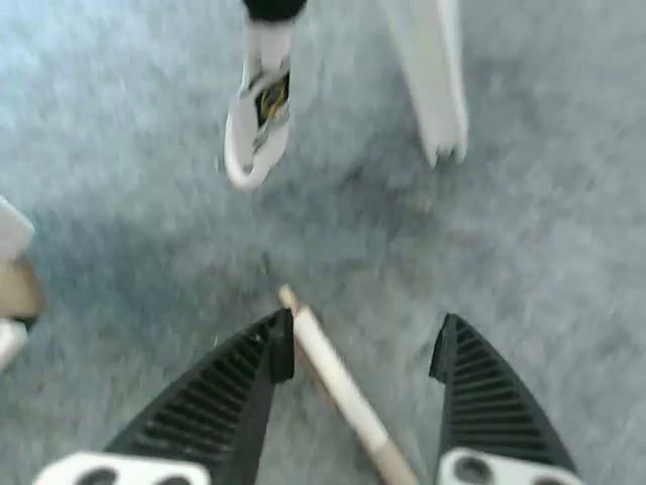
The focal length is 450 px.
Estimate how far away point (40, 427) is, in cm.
18.0
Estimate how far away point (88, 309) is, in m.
0.193
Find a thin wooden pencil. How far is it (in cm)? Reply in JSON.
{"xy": [338, 384], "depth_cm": 19.8}
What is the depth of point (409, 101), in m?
0.247
